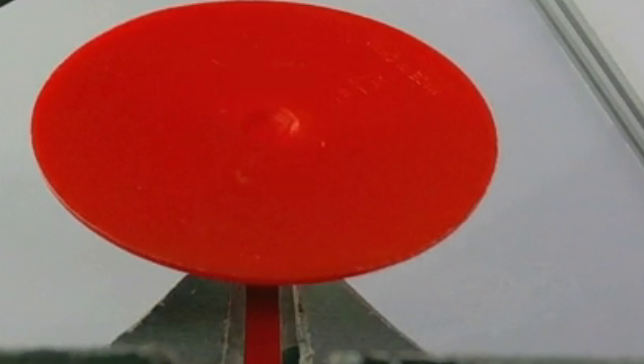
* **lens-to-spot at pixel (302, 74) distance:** 4.7 inches
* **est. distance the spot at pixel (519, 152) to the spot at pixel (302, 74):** 30.3 inches
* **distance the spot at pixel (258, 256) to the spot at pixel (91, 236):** 28.1 inches
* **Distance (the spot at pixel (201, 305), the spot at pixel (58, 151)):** 1.3 inches
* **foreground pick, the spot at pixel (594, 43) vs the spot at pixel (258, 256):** the spot at pixel (258, 256)
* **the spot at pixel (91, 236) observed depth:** 29.8 inches
